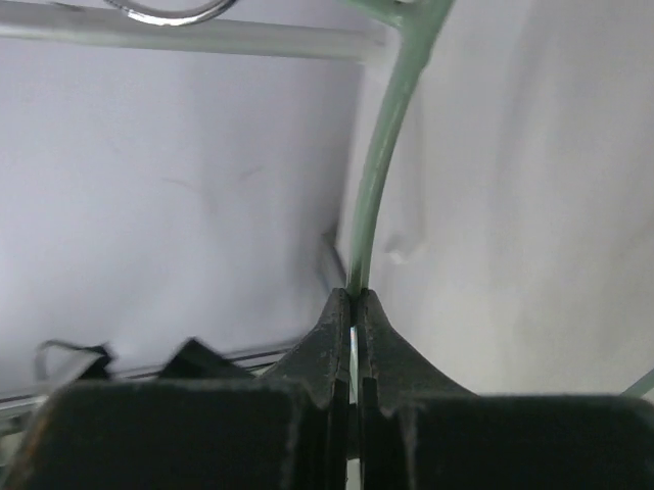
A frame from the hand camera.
1. How far is pixel (x=280, y=126) located from pixel (x=608, y=64) in cm? Return JSON.
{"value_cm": 45}
2. Give me the range from the camera to pixel (x=617, y=26). I need it in cm. Return JSON.
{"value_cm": 19}
3. How far away does pixel (x=280, y=126) sit from the point where this was shot in cm? Return JSON.
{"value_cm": 59}
4. Which of pixel (x=71, y=431) and pixel (x=608, y=64) is at the greater distance from the camera? Return JSON.
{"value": "pixel (x=608, y=64)"}
